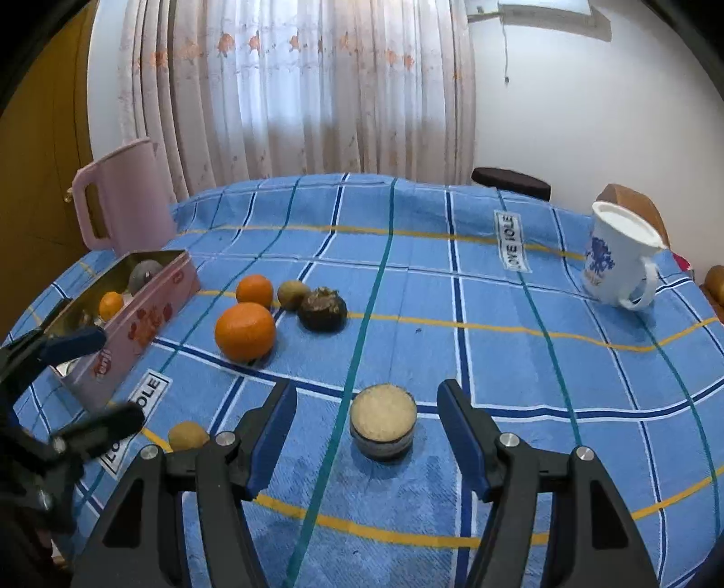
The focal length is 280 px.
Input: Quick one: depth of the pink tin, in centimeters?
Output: 20.7 centimetres
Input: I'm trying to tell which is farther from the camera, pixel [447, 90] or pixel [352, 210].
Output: pixel [447, 90]
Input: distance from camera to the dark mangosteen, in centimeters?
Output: 21.0 centimetres
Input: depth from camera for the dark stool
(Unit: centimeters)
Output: 153.5 centimetres
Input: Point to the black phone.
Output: black phone not found
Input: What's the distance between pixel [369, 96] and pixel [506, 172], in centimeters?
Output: 121.1 centimetres
